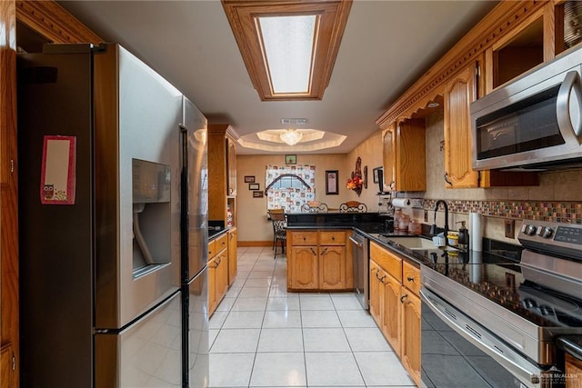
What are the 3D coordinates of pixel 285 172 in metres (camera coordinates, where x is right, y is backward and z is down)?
(-0.15, -7.32, -0.56)

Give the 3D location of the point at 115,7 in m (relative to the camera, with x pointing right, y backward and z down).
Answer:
(-0.95, -1.54, -1.01)

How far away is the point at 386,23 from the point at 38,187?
188cm

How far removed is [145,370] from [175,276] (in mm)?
371

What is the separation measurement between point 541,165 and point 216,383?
91.6 inches

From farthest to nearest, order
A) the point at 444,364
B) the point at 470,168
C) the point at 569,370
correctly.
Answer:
1. the point at 470,168
2. the point at 444,364
3. the point at 569,370

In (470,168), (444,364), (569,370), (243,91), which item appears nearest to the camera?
(569,370)

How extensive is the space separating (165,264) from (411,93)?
7.94 ft

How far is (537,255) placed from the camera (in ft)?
4.68

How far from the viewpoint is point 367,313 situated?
311 cm

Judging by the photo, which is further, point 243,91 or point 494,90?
point 243,91

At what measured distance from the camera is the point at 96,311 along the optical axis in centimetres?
91

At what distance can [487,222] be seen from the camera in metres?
1.99

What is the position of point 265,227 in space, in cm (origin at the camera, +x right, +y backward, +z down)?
(-64, -728, 86)

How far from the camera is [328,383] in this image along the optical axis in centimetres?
198

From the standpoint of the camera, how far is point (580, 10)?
124 cm

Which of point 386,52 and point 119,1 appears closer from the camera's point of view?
point 119,1

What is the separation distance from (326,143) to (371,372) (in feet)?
16.4

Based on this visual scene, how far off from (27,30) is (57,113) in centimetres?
88

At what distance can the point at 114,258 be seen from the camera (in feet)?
2.98

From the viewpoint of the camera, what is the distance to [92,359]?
914 millimetres

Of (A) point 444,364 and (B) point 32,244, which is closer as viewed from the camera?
(B) point 32,244

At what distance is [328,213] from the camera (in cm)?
402
